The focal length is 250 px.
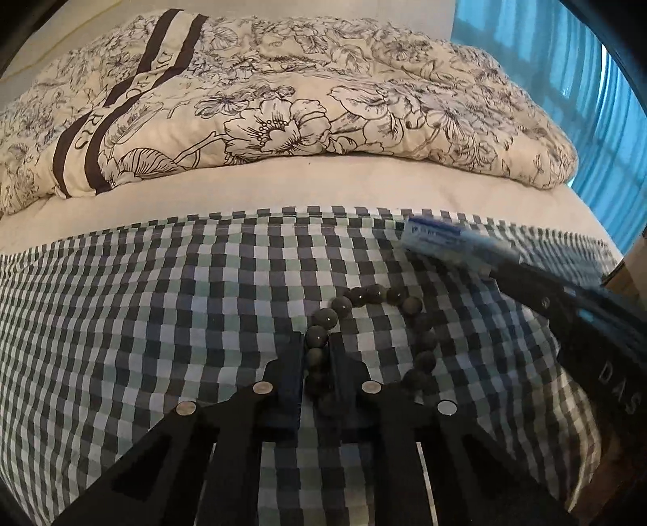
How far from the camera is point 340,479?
0.081m

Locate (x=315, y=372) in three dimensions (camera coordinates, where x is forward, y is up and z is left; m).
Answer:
(0.112, -0.045, -0.001)

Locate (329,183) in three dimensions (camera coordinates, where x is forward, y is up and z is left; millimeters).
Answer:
(222, 88, -15)

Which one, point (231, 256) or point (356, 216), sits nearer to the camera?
point (231, 256)

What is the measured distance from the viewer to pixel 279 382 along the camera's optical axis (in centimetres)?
8.3

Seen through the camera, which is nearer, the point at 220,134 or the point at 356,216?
the point at 356,216

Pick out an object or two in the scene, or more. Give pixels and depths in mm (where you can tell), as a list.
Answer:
- checked cloth [162,324]: 121 mm
- dark bead bracelet [376,324]
- tissue pack [449,243]: 124 mm

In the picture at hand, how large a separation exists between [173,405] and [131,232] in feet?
0.482

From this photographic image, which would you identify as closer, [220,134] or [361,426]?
[361,426]

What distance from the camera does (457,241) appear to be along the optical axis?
0.121 m

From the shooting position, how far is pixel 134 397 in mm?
95

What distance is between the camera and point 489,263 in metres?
0.110

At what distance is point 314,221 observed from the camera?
175 mm

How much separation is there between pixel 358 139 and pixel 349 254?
0.513ft

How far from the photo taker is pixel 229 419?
62mm

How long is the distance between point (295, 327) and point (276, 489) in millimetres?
83

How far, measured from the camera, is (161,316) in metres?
0.124

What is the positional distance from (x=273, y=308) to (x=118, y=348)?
9.9cm
